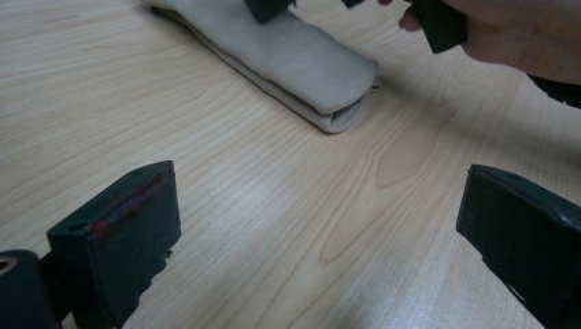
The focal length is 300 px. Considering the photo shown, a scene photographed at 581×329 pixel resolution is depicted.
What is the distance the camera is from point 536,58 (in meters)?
0.17

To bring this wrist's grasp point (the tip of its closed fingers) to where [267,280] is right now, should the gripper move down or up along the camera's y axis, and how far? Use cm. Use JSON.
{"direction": "down", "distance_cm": 3.9}

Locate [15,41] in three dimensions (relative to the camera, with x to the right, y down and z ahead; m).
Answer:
(-0.196, -0.088, 0.212)

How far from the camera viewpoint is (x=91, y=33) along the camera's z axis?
0.24m

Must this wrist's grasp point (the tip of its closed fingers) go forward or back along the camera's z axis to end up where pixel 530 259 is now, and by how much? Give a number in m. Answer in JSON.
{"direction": "back", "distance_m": 0.047}

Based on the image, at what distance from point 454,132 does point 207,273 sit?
7.64 inches

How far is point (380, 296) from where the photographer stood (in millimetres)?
123

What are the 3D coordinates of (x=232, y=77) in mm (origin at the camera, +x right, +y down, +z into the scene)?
(-44, -65, 222)

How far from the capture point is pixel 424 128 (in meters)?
0.21

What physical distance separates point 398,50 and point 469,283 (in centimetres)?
24.6

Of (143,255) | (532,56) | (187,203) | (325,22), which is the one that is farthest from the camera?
(325,22)

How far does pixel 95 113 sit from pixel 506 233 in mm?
201

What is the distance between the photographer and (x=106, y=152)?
15.3 centimetres

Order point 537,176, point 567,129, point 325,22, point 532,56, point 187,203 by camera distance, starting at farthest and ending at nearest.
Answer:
point 325,22
point 567,129
point 537,176
point 532,56
point 187,203

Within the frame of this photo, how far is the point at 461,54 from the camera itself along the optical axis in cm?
32.7

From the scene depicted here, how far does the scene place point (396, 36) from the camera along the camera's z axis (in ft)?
1.09

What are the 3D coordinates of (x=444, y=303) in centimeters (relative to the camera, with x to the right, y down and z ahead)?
(6.5, 5.9, 12.5)

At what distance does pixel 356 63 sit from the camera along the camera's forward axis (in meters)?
0.21

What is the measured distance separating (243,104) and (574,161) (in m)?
0.24

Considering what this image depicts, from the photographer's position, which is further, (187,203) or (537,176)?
(537,176)

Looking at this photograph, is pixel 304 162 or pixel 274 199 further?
pixel 304 162

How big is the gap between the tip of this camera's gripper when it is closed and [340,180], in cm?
5.5

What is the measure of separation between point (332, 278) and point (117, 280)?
0.09m

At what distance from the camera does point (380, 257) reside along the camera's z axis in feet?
0.45

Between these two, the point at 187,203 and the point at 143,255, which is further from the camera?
the point at 187,203

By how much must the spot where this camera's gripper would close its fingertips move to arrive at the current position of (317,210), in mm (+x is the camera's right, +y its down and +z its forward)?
(4, 15, 35)

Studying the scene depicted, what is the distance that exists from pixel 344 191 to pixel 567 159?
0.18 meters
